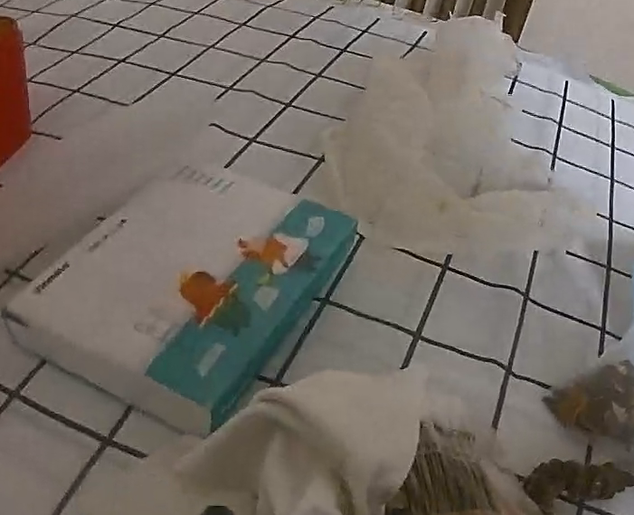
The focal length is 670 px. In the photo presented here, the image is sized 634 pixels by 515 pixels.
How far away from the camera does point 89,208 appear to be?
28.8 centimetres

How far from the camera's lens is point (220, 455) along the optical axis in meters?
0.17

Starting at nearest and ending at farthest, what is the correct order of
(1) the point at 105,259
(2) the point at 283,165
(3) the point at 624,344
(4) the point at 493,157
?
(1) the point at 105,259
(3) the point at 624,344
(2) the point at 283,165
(4) the point at 493,157

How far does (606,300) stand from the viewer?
0.29m

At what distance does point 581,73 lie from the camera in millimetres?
505

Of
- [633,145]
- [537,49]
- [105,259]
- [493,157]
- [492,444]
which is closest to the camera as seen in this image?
[492,444]

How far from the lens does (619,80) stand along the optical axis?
111.6cm

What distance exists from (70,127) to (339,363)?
0.20 meters

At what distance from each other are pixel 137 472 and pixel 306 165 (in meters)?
0.19

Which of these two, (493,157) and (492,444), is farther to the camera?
(493,157)

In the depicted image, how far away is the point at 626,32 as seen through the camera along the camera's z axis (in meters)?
1.06

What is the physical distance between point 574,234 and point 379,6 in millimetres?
300

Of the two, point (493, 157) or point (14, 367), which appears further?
point (493, 157)

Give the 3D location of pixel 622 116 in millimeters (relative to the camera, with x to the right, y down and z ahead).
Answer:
(225, -112, 460)

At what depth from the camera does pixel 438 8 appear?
1072mm

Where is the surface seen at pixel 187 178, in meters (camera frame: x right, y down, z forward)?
(-0.054, -0.034, 0.278)

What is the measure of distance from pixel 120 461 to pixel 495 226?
0.21 metres

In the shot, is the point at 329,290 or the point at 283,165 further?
the point at 283,165

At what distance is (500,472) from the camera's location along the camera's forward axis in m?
0.19

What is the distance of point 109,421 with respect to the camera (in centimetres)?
20.6

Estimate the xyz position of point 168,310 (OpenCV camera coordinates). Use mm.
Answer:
(-48, 17, 216)

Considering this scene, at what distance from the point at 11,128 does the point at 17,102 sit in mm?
14

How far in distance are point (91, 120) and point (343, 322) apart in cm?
18.9
